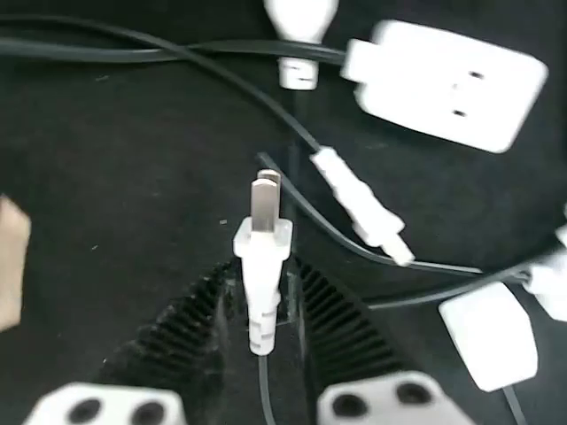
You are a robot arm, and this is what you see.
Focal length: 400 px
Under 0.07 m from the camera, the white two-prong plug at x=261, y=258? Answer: No
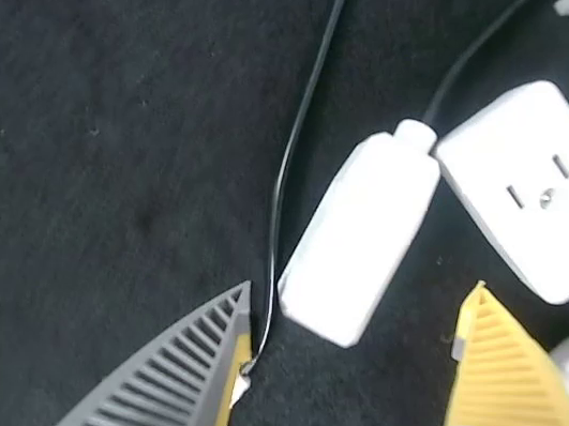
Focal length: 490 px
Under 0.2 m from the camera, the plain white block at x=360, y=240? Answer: Yes
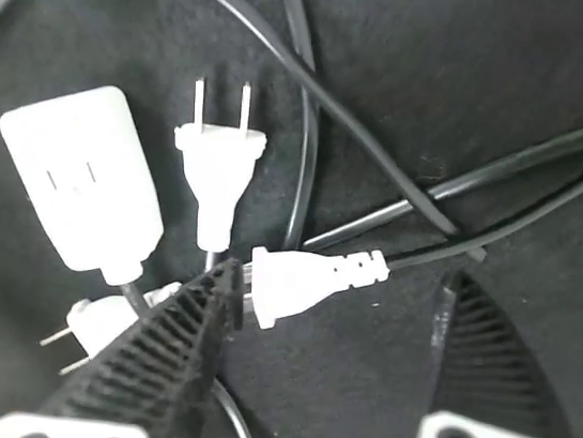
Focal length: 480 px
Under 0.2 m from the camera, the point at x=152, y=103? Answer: Yes
